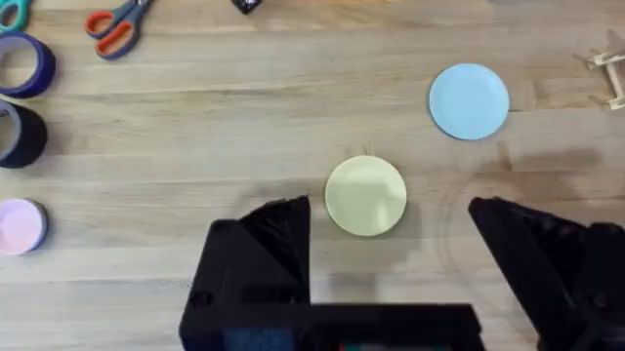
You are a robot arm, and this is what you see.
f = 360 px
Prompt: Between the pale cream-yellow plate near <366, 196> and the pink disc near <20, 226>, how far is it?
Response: Approximately 49.7 centimetres

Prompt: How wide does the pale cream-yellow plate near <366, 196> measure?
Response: Approximately 11.8 centimetres

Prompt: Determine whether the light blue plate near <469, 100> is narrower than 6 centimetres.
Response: Nope

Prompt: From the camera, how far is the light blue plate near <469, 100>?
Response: Approximately 52.1 centimetres

